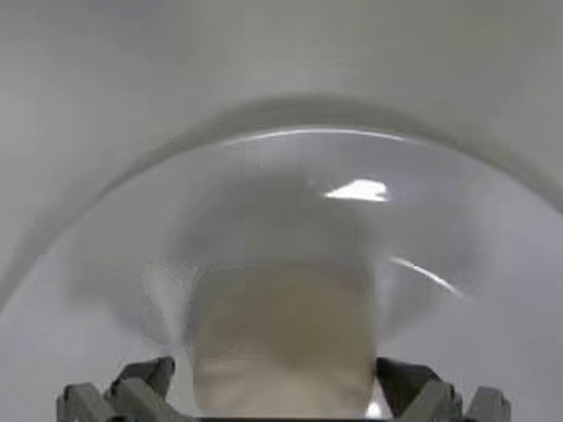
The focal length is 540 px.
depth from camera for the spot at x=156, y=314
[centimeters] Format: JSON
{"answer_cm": 23.2}
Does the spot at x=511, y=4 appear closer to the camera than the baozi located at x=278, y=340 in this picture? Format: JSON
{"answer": false}
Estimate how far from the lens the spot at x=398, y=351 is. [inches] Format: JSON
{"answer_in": 9.5}
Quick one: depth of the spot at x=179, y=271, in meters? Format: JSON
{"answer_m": 0.234}
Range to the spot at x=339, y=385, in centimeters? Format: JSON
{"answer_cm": 23.6}
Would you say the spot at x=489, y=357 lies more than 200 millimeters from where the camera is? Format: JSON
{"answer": true}
